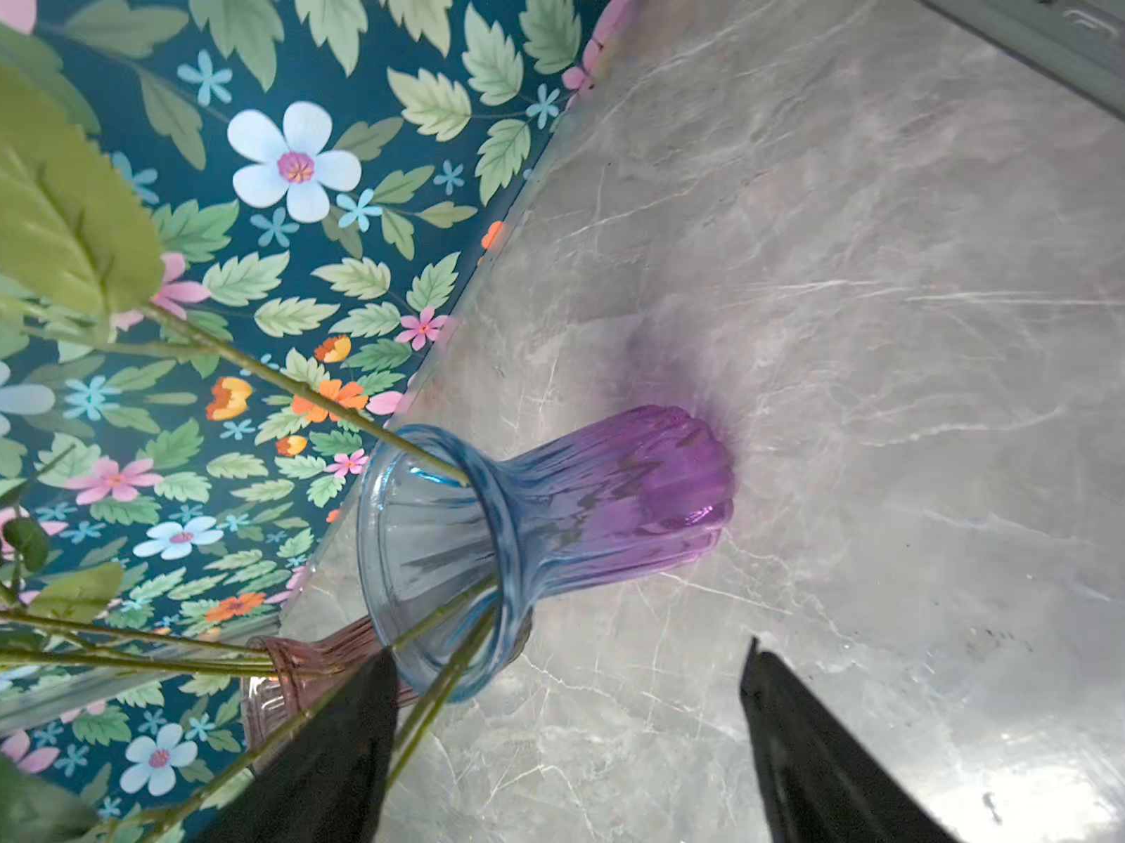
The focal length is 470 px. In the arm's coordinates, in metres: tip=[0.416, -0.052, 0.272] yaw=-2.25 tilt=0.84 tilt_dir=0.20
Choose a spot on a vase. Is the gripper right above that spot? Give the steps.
Vase: at (632, 531)
Spot straight below the gripper: (838, 511)
Offset right in the image ≈ -0.077 m
Offset up in the image ≈ -0.006 m
Image right, in the arm's axes = (cos(yaw), sin(yaw)) = (cos(-2.25), sin(-2.25)) = (-0.628, -0.778)
Image up, in the arm's axes = (-sin(yaw), cos(yaw)) = (0.778, -0.628)
Move = offset right × image right + offset up × image up = -0.077 × (-0.628, -0.778) + (-0.006) × (0.778, -0.628) = (0.044, 0.064) m
Target = tip + move = (0.416, -0.052) + (0.044, 0.064) = (0.460, 0.012) m
Length of the move = √(0.044² + 0.064²) = 0.078 m
Lined up (within 0.02 m)? 0.078 ≥ 0.02, so no
